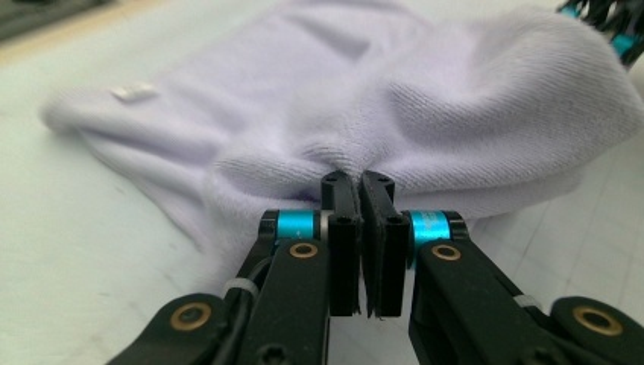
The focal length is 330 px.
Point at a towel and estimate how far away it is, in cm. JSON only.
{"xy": [473, 107], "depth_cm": 12.1}
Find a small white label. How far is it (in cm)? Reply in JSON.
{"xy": [132, 93], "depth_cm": 25.0}
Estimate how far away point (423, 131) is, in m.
0.130
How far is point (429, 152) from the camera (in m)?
0.132
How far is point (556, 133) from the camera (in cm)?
12.1
